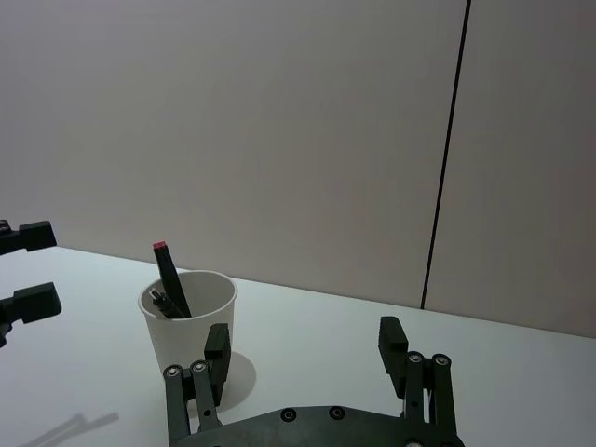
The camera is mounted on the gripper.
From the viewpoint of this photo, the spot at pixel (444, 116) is 45 cm away.
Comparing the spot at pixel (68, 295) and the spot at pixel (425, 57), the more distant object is the spot at pixel (68, 295).
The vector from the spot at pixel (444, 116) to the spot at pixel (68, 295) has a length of 58 cm.
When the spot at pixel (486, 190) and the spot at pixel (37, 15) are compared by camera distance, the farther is the spot at pixel (37, 15).
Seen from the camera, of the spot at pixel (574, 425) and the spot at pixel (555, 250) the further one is the spot at pixel (555, 250).
